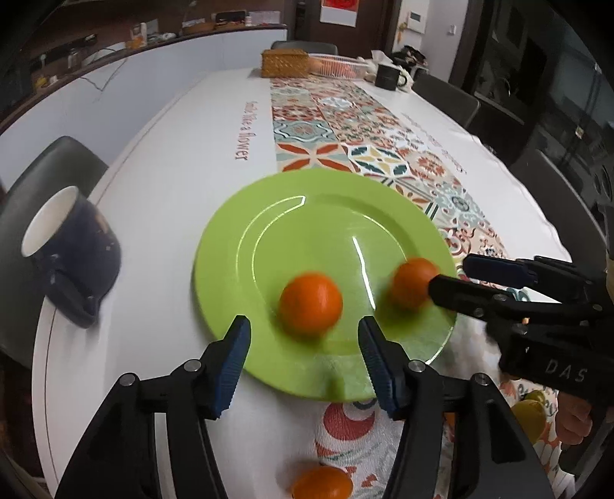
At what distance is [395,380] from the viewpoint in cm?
7.1

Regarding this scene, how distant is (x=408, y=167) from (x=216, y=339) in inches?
13.00

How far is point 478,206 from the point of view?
0.28 meters

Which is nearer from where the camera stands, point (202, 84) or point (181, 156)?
point (181, 156)

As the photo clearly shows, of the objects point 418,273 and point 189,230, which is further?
point 189,230

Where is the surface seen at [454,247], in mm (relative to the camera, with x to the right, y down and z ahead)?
(166, -15, 224)

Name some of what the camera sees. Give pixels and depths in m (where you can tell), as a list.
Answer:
- orange [310, 304]: 0.137 m
- dark mug [70, 254]
- white desk [172, 154]: 0.294 m
- green plate [291, 226]: 0.211 m

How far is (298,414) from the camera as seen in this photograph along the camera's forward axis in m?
0.13

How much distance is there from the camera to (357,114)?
420 millimetres

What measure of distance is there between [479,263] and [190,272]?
227 millimetres

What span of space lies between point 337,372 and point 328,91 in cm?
66.5

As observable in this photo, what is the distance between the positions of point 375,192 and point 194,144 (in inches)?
11.10

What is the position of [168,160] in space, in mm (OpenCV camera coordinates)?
(-201, -148, 284)

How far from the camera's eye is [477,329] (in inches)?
6.68

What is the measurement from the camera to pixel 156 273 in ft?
0.59

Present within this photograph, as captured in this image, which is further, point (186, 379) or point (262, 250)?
point (262, 250)

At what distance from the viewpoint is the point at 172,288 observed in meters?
0.17

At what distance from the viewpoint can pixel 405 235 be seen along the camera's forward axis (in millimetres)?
211
